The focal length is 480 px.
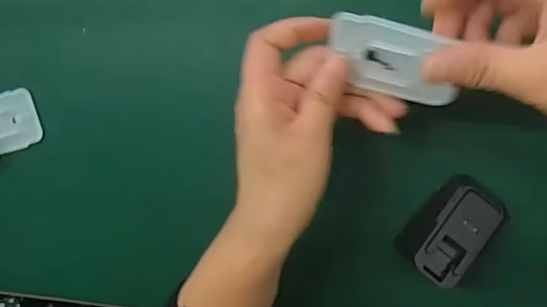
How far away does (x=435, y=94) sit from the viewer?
257 millimetres

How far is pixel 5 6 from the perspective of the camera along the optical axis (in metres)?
0.369

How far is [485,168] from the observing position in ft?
0.999

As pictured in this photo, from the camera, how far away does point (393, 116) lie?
0.884ft

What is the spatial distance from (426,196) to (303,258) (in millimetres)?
95

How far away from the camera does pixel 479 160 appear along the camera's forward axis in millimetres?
305

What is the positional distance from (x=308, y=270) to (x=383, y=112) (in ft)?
0.430

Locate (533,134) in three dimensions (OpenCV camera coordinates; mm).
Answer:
(163, -12, 294)

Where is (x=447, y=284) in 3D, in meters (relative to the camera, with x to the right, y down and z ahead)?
(0.105, 0.079, 0.290)

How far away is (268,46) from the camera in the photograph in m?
0.259

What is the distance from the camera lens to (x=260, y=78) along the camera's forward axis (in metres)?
0.257

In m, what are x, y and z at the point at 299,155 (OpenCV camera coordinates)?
(0.014, 0.001, 0.246)

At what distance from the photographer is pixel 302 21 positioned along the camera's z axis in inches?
10.28

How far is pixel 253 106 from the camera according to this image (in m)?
0.253
